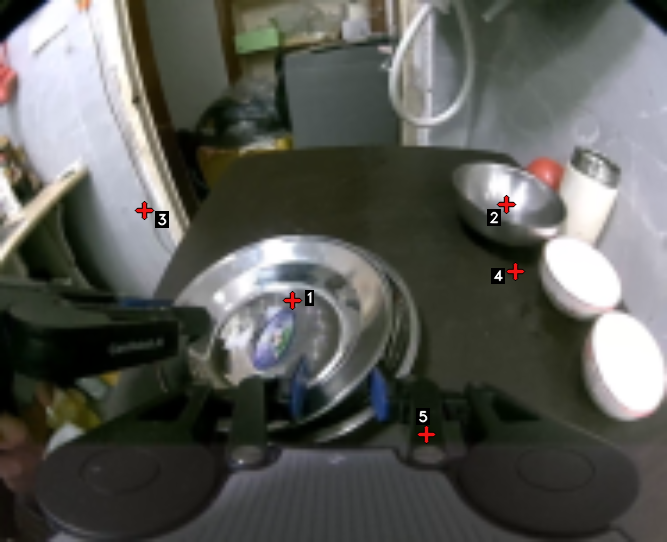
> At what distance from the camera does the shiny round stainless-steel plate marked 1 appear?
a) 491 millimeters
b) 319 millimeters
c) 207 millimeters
c)
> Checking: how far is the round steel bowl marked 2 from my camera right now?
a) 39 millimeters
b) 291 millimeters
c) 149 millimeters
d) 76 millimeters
b)
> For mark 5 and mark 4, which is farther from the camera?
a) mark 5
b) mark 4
b)
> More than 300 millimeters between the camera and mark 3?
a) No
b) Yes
b)
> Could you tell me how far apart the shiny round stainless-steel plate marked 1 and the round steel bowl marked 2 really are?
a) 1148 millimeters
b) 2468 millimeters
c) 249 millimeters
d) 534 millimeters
c)
